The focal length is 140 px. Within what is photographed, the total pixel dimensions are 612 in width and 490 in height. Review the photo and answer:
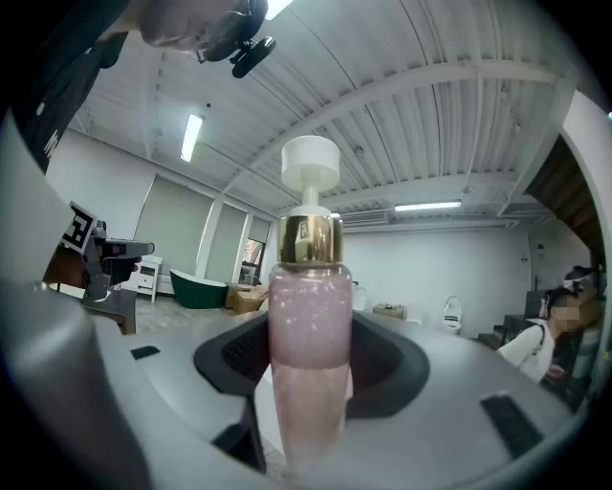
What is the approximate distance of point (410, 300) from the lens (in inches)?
112.66

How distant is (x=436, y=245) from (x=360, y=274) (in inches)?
81.61

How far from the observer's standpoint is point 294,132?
4.766ft

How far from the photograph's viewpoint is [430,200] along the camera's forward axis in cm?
237.7

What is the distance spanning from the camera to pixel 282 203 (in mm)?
3839

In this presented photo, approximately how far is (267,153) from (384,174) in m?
1.863

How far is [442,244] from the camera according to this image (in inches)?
105.34

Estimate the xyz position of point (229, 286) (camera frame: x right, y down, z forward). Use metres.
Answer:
(-1.777, 0.960, 2.845)

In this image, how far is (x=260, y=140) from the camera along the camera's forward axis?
178.1 centimetres

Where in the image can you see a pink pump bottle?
[306,336]

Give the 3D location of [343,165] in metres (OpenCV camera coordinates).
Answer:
(0.510, -1.222, 2.087)

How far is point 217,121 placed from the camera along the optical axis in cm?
140.2

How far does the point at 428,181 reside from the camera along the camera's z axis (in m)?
1.835

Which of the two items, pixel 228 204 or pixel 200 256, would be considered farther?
pixel 228 204

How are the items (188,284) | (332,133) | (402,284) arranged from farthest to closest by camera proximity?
(402,284)
(188,284)
(332,133)

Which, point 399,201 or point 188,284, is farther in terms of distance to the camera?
point 399,201

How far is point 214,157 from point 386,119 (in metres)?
2.805

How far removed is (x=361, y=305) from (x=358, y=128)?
3489 millimetres
